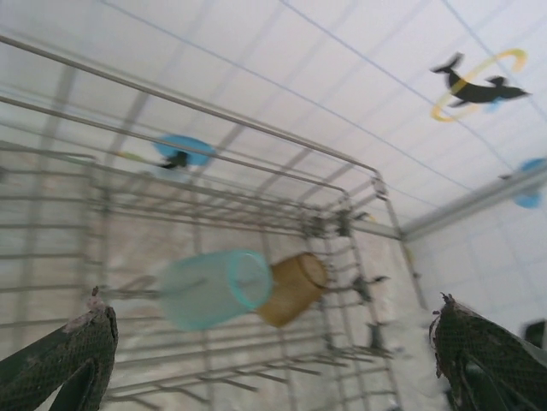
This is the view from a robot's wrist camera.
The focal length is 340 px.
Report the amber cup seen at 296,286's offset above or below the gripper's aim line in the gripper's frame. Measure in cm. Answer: 17.9 cm down.
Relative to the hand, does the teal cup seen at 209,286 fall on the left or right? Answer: Left.
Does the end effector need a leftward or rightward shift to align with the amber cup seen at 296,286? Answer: Right.
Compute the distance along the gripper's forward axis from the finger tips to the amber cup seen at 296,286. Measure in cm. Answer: About 22.4 cm.
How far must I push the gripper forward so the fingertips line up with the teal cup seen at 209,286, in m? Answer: About 0.164 m.
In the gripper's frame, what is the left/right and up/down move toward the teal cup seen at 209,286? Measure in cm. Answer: 5.8 cm left; 12.8 cm down.
